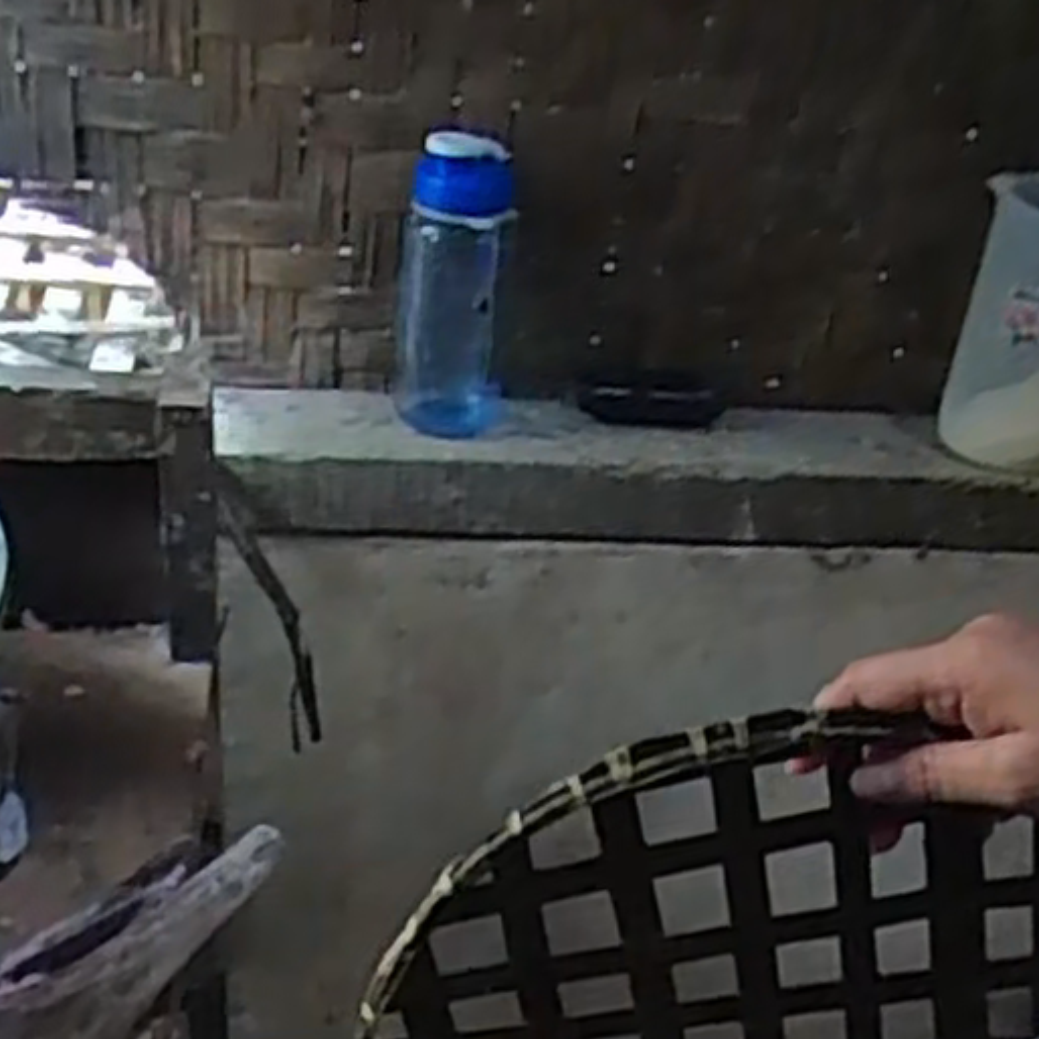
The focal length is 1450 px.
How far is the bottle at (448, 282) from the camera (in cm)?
98.7
